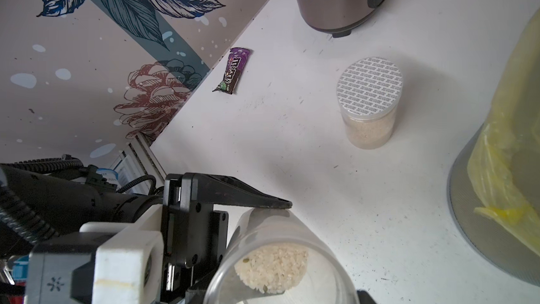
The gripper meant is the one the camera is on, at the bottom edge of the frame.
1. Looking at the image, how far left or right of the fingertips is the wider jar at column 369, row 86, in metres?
Right 0.116 m.
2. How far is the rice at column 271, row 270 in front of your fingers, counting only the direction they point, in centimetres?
About 5.4 cm.
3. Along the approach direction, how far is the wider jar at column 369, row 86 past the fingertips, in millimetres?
About 251 mm.
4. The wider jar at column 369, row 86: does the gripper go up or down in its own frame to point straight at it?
Up.
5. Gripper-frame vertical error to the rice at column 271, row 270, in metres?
Down 0.042 m.
